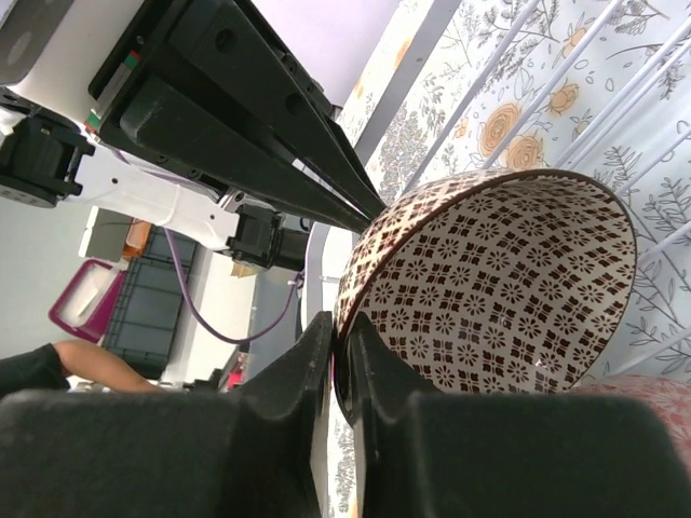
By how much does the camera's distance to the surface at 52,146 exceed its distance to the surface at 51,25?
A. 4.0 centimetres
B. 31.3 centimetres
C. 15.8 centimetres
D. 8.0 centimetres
B
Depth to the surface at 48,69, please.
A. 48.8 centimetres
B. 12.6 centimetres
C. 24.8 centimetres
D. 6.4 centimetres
B
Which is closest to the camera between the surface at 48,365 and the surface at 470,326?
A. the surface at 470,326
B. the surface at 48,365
A
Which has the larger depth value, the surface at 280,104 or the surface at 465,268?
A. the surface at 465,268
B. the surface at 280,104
A
